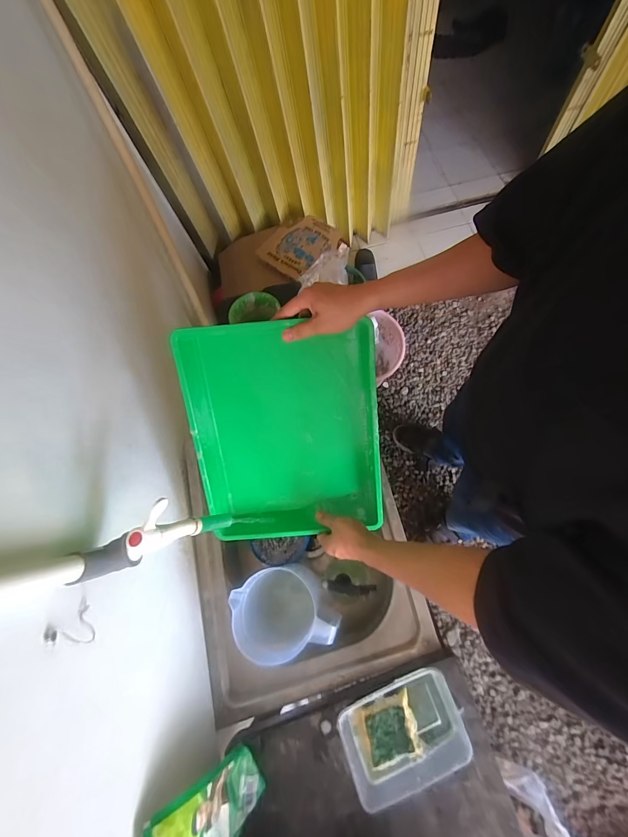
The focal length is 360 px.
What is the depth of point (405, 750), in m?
0.504
